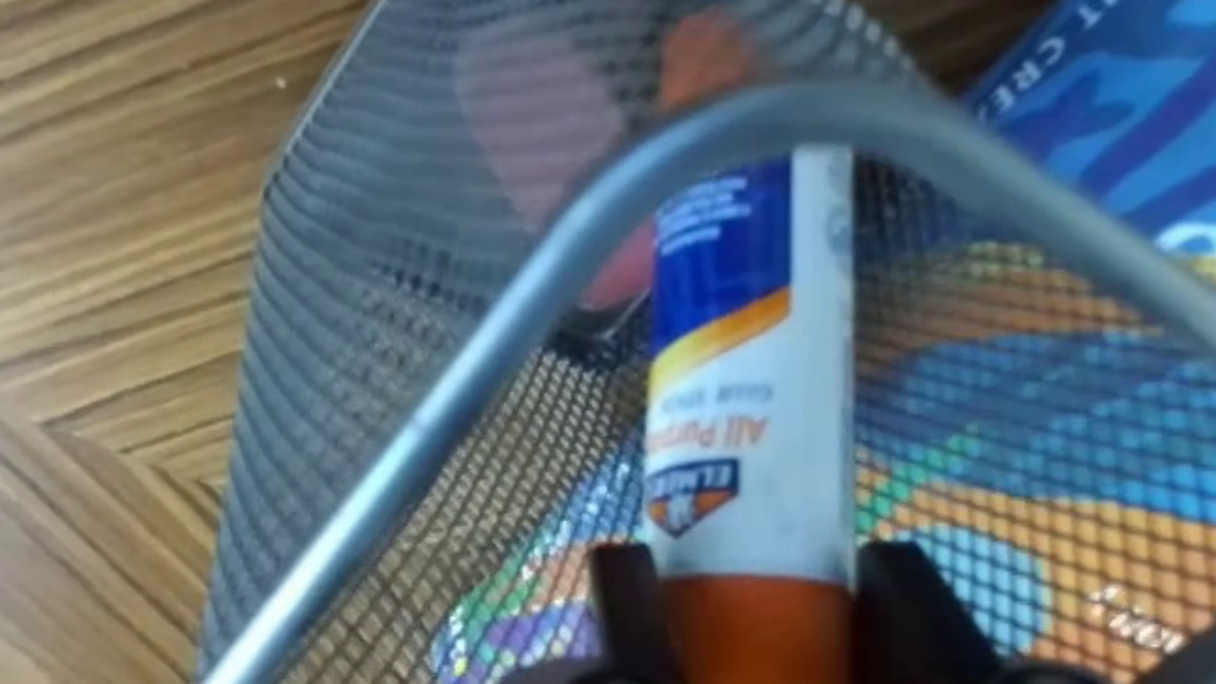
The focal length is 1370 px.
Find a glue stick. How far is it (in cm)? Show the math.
Pixel: (735, 426)
Endpoints: (643, 473), (853, 474)
Apparent size = √((853 - 643)² + (474 - 473)²) = 210 px
Real size ≈ 2.6 cm
Distance from the camera = focal length · real size / apparent size = 1370 · 2.6 / 210 = 17.0 cm
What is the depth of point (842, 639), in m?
0.163
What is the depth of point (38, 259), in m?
0.224
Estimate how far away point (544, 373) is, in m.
0.232
